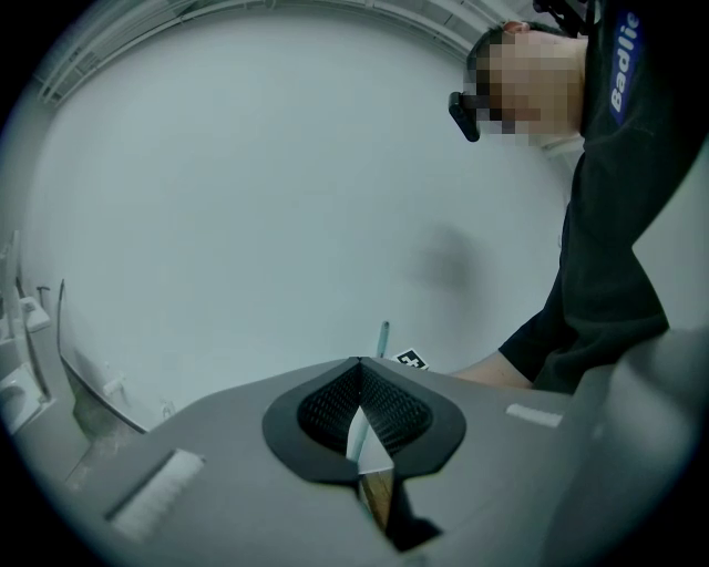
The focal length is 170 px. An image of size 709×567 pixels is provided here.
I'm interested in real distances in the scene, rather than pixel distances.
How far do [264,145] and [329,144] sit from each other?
0.195 m

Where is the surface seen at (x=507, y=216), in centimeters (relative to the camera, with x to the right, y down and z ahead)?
(72.7, -29.2, 61.6)

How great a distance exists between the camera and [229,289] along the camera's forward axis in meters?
0.401

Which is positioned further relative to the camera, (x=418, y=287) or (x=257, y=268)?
(x=418, y=287)

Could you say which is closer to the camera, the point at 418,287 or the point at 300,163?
the point at 300,163

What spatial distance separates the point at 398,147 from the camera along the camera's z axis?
1.527 feet

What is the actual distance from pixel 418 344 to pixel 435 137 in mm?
782

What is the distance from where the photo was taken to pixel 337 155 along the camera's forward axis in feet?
1.406

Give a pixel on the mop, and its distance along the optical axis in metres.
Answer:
(383, 336), 0.506 metres

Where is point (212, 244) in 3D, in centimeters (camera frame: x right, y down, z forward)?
(-40.5, -9.2, 37.7)

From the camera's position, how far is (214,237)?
0.376m

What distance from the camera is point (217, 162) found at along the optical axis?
13.77 inches

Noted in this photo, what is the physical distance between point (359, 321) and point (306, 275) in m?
0.209

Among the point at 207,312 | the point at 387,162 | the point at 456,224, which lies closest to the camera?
the point at 207,312

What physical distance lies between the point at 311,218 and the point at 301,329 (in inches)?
12.40

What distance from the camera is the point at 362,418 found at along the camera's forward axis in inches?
20.66

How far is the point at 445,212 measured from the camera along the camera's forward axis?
1.724 ft

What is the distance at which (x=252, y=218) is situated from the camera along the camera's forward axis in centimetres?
39.8
